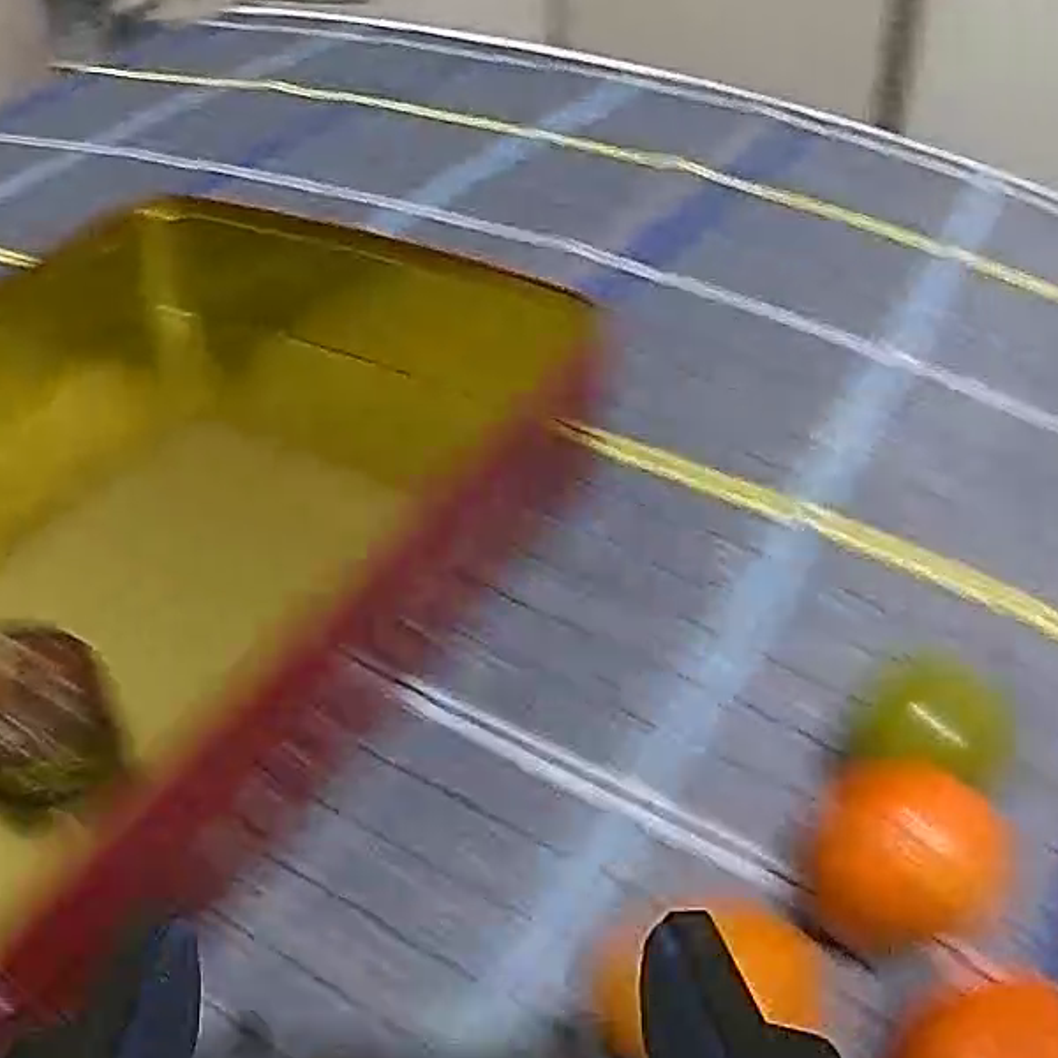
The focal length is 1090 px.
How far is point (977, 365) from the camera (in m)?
0.347
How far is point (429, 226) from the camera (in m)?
0.419
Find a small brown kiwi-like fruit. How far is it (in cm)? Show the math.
Pixel: (36, 711)
Edge pixels: (10, 624), (58, 805)
Size in the image = √((58 − 10)² + (805 − 624)²) = 187 px
Real size ≈ 4.2 cm
Distance from the camera = focal length × real size / size in the image = 1090 × 4.2 / 187 = 24.5 cm
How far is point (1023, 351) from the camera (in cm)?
35.4
